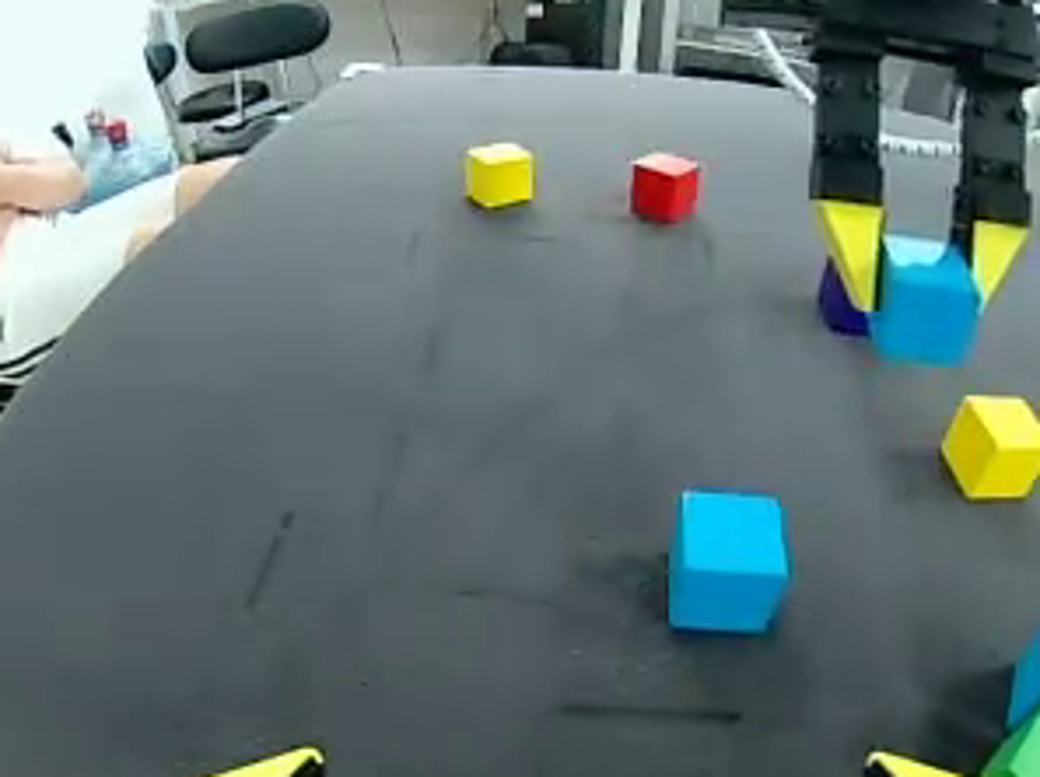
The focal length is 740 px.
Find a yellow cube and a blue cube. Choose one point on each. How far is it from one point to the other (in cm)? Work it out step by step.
Yellow cube: pixel (996, 446), depth ≈ 24.7 cm
Blue cube: pixel (723, 582), depth ≈ 20.6 cm
Difference in the image plane ≈ 12.2 cm
Depth difference = 24.7 − 20.6 = 4.1 cm
Straight-line distance = √(difference in the image plane² + depth difference²) = √(12.2² + 4.1²) = 12.9 cm
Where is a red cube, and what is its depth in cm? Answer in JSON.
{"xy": [663, 173], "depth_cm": 39.5}
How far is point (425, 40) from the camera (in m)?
2.348
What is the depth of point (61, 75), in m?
1.551
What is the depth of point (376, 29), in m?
2.318
